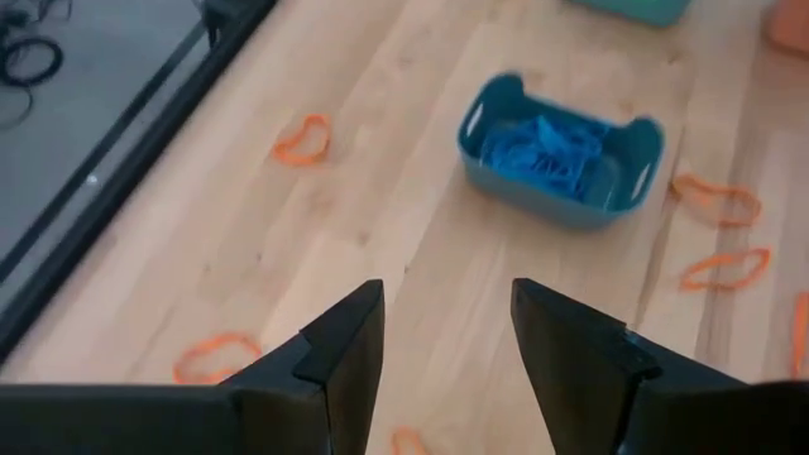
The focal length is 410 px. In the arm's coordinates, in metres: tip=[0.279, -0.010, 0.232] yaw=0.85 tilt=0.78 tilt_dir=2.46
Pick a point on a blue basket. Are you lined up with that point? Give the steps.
Blue basket: pixel (559, 152)
Spot straight below the gripper: (436, 381)
Error right in the picture ≈ 0.114 m
Error up in the picture ≈ 0.185 m
Picture right, in the arm's axes = (cos(yaw), sin(yaw)) = (cos(0.85), sin(0.85)) = (0.660, 0.751)
Picture up, in the arm's axes = (-sin(yaw), cos(yaw)) = (-0.751, 0.660)
Move = error right · picture right + error up · picture up = 0.114 · (0.660, 0.751) + 0.185 · (-0.751, 0.660) = (-0.064, 0.208) m
New position = tip + move = (0.279, -0.010) + (-0.064, 0.208) = (0.215, 0.198) m
Length of the move = √((-0.064)² + 0.208²) = 0.218 m
Lined up (within 0.02 m)? 0.218 ≥ 0.02, so no
